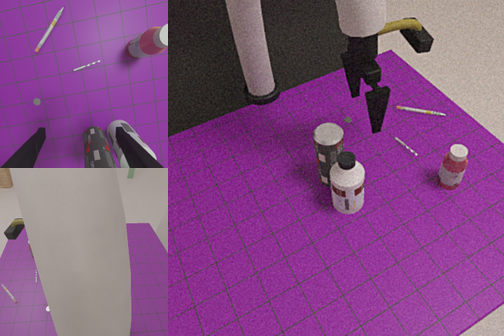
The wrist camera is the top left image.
camera to point (47, 86) distance pls
[cm] Just the number.
24.6
Depth check: is the bottle near (154, 41) in front of point (44, 74) from the camera's point of view? True or false?
True
Need to know the nearer one: the coin near (36, 101) or the can near (97, 149).
can
i need the depth for point (165, 2)
[cm] Just the number.
23.1
